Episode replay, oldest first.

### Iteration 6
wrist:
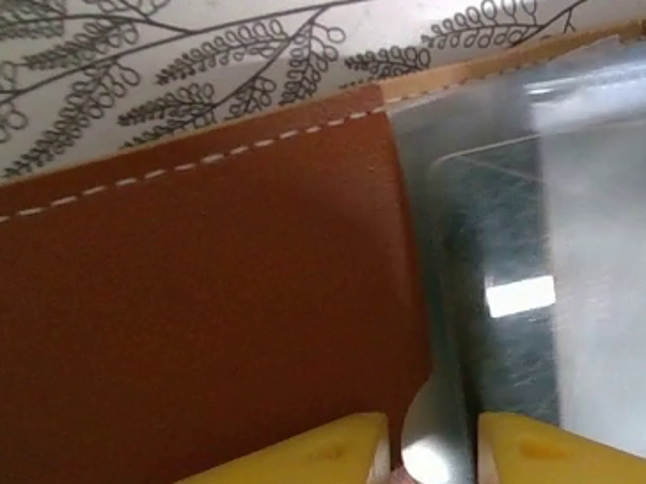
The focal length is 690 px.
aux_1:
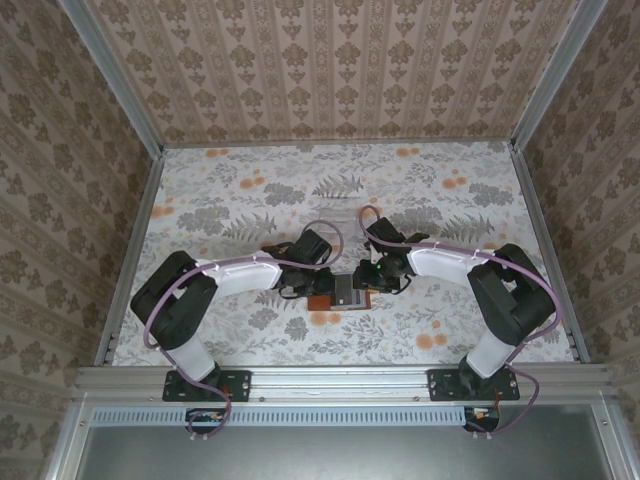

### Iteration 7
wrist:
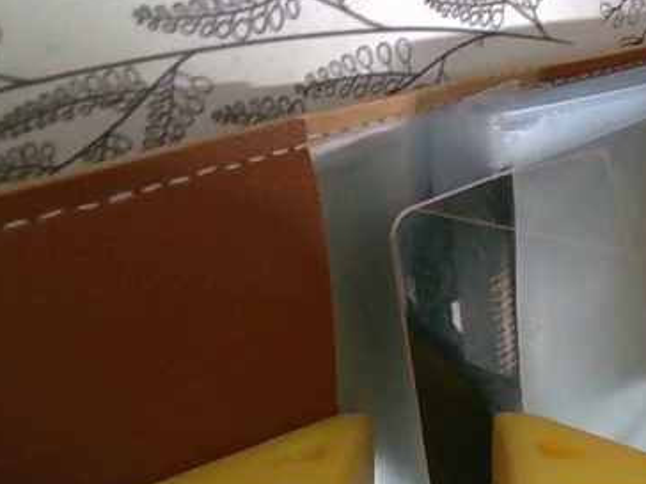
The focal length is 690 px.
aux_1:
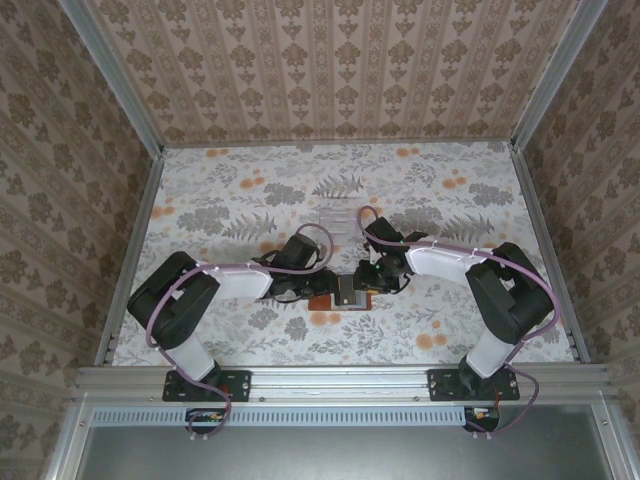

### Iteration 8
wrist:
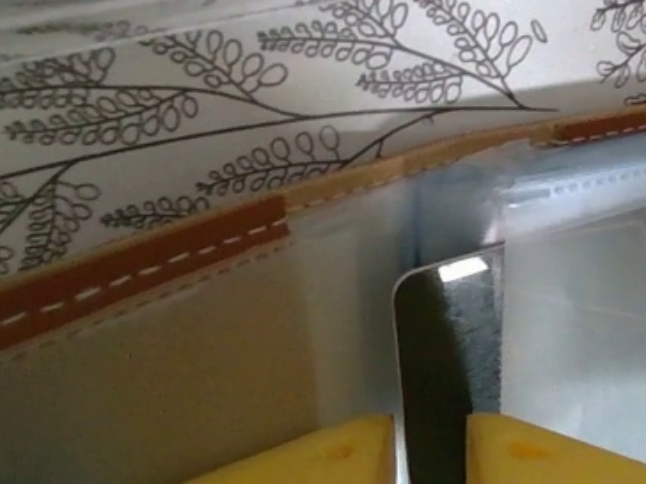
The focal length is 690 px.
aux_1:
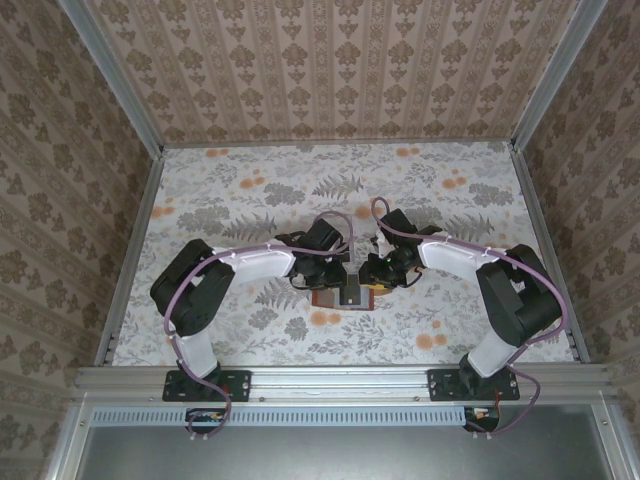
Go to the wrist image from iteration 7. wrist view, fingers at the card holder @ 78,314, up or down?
up

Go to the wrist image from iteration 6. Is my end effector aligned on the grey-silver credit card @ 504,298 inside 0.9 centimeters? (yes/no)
no

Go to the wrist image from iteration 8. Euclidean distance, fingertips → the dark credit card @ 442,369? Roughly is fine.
~1 centimeter

